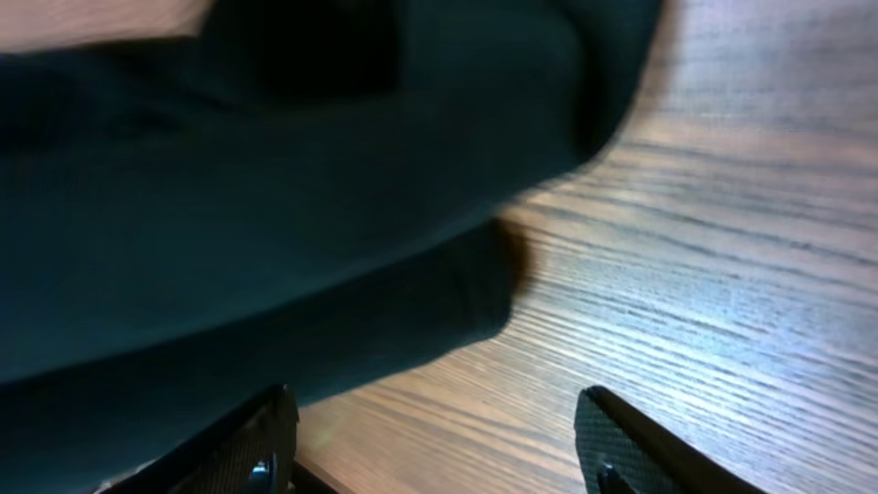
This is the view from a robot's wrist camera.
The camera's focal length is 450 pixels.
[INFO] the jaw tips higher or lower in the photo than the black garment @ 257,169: lower
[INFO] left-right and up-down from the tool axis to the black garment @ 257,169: 2in left / 1in up
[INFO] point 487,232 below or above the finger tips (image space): above
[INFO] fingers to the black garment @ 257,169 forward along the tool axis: 2in
